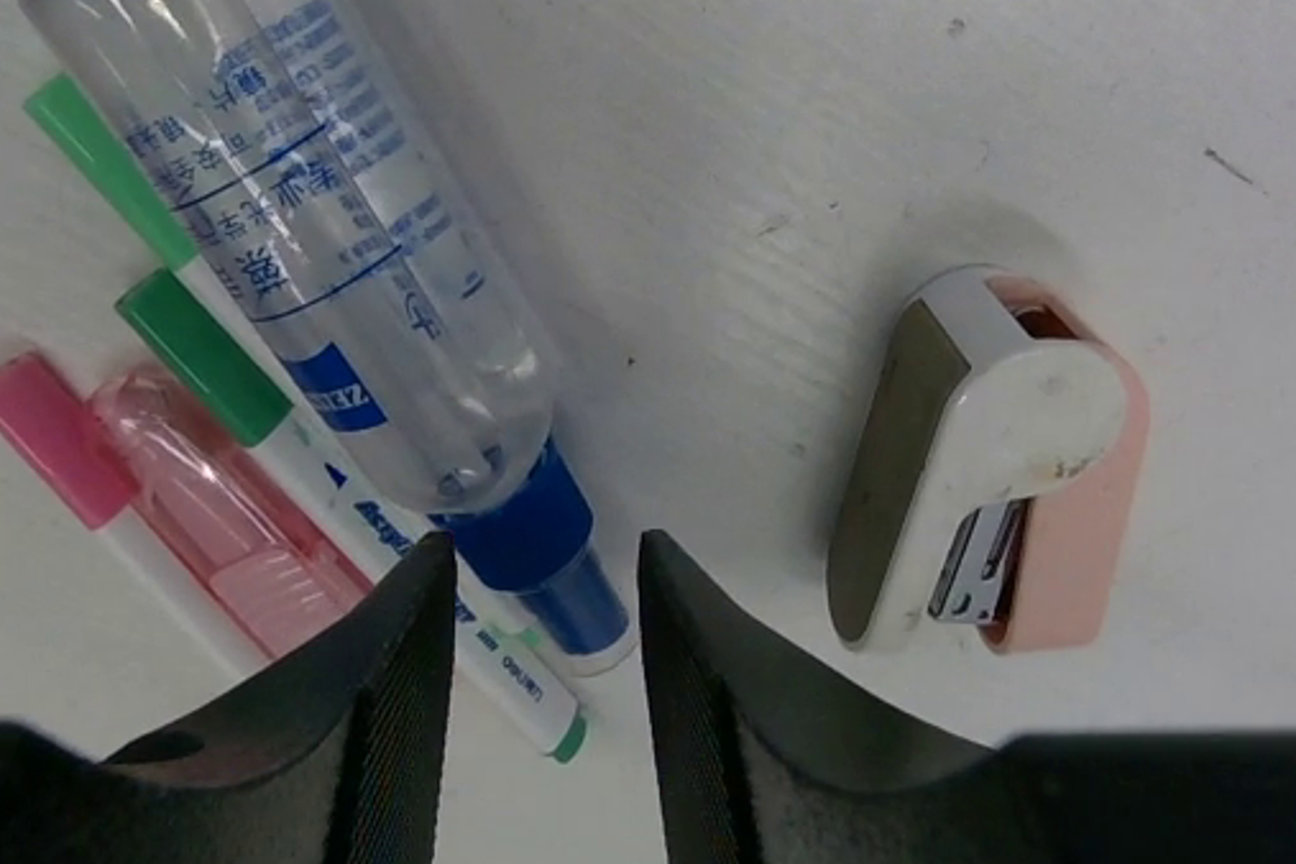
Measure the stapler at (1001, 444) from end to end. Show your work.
True size ≈ 5.7 cm
Edge pixels: (957, 621), (1041, 284)
Size in pixels = sqrt((1041 - 957)^2 + (621 - 284)^2) = 347 px
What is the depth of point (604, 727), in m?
0.211
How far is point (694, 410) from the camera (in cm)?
17.1
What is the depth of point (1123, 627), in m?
0.196
